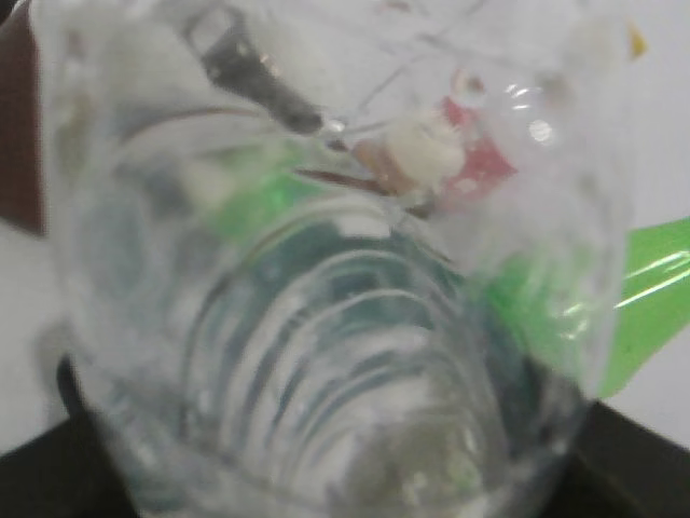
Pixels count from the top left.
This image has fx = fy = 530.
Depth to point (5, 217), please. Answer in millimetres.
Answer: About 214 mm from the camera.
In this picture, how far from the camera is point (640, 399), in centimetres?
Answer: It's about 30.7 cm away.
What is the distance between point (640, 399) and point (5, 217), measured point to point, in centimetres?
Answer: Approximately 33.5 cm.
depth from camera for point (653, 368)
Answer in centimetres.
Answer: That's 30.4 cm.
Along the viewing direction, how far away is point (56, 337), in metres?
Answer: Around 0.209 m.
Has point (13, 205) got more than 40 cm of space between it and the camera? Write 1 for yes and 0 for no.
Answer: 0
